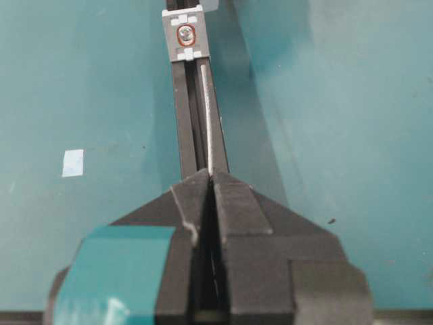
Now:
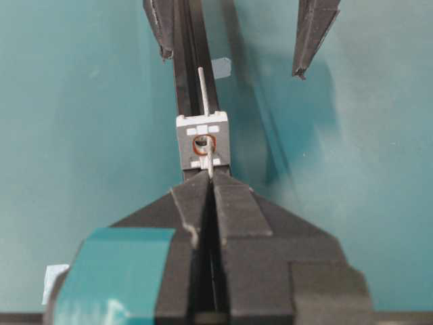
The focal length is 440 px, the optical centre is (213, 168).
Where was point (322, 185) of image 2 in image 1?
[294, 88]
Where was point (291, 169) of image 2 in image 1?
[268, 76]
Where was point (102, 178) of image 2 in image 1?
[109, 88]
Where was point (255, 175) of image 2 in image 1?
[237, 82]
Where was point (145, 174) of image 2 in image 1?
[145, 84]
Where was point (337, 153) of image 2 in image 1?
[308, 63]
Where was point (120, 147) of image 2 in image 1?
[123, 65]
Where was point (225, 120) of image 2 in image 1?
[201, 10]
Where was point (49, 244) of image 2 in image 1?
[66, 136]
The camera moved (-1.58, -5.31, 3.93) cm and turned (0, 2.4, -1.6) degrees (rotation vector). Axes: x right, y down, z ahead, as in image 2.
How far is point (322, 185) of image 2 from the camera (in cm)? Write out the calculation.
In image 1: (294, 88)
Lens distortion: small
Corrected for the turn = (294, 88) rotated by (0, -2.4, 1.6) degrees = (277, 91)
Disparity in y = 91 - 185 = -94 px
Pixels from centre = 91 - 168 = -77 px
Depth = (focal length * move down - pixels from centre * move ahead) / disparity = (440 * (-5.31) - (-77) * 3.93) / (-94) = (-2336.4 - (-302.61)) / (-94) = -2033.79 / (-94) = 21.6 cm
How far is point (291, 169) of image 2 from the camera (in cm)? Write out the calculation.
In image 1: (268, 76)
Lens distortion: small
Corrected for the turn = (268, 76) rotated by (0, -2.4, 1.6) degrees = (252, 78)
Disparity in y = 78 - 169 = -91 px
Pixels from centre = 78 - 168 = -90 px
Depth = (focal length * move down - pixels from centre * move ahead) / disparity = (440 * (-5.31) - (-90) * 3.93) / (-91) = (-2336.4 - (-353.7)) / (-91) = -1982.7 / (-91) = 21.8 cm
